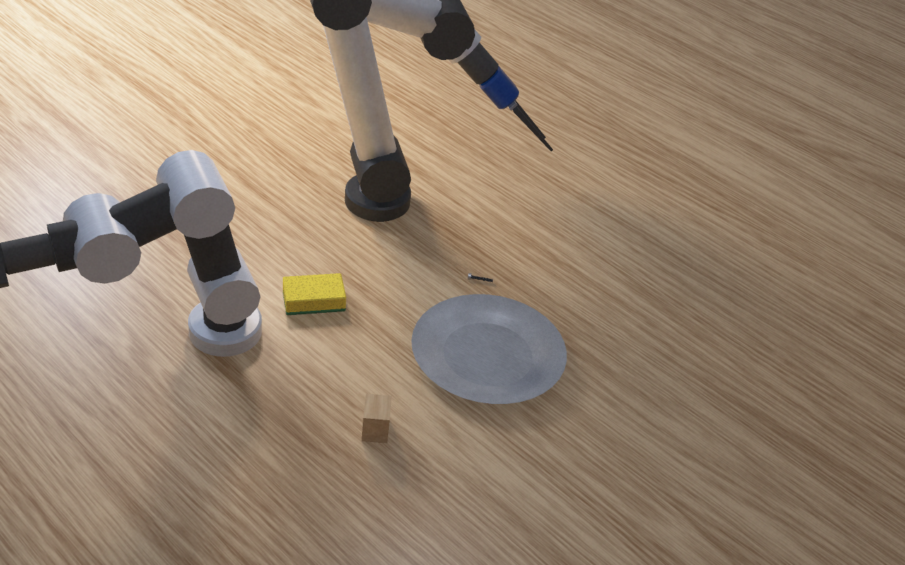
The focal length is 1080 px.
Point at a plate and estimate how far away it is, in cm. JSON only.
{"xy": [488, 349], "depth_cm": 188.1}
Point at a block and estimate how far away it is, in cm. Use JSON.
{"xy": [376, 418], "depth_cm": 166.6}
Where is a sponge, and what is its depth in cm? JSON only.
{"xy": [314, 294], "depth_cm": 189.7}
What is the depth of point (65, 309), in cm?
185.1
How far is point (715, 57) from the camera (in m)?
2.795
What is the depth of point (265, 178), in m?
2.196
